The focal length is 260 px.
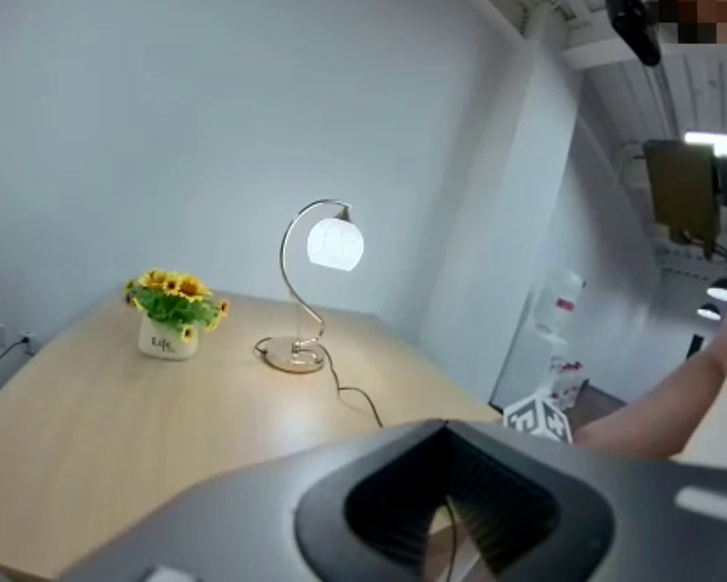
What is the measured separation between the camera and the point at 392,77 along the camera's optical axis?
97.2cm

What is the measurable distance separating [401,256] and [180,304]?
937 millimetres

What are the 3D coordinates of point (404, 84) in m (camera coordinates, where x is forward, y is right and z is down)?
(0.997, 0.142, -0.926)

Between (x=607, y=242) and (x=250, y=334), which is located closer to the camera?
(x=250, y=334)

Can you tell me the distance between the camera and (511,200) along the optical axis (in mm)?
1107

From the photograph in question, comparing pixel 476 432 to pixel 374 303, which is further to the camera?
pixel 374 303

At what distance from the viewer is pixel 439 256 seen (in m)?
1.303

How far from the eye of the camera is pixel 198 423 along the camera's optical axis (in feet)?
1.189

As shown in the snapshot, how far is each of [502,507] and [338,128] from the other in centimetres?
117.7

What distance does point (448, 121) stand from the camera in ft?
3.649

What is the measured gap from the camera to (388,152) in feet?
3.519

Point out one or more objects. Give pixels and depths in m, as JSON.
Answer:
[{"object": "table", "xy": [404, 394], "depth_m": 0.607}]

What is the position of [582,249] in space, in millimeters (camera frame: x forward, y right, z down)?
(1872, 1983, -398)

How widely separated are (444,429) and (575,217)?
2.482 m

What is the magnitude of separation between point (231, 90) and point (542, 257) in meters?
2.098

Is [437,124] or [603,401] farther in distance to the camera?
[603,401]

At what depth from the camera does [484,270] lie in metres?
1.152

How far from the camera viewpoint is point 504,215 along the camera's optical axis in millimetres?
1117
